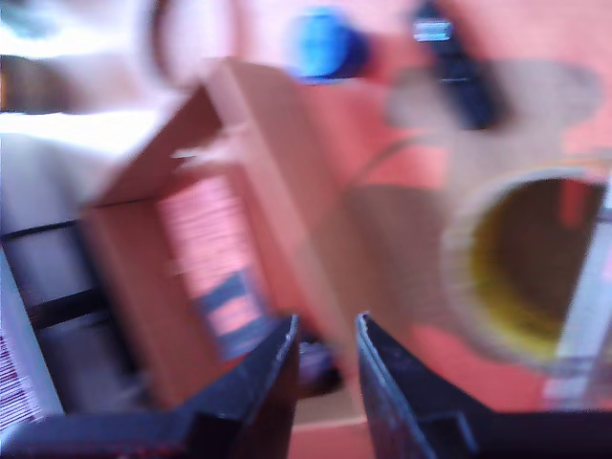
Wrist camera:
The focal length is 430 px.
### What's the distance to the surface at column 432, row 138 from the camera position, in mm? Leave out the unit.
232

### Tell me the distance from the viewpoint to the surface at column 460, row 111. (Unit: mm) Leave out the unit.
212

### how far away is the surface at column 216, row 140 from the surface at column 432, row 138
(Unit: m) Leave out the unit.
0.17

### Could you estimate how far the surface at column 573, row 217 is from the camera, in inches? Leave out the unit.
8

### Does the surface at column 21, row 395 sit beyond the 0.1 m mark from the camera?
yes

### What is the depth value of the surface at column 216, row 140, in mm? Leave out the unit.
329

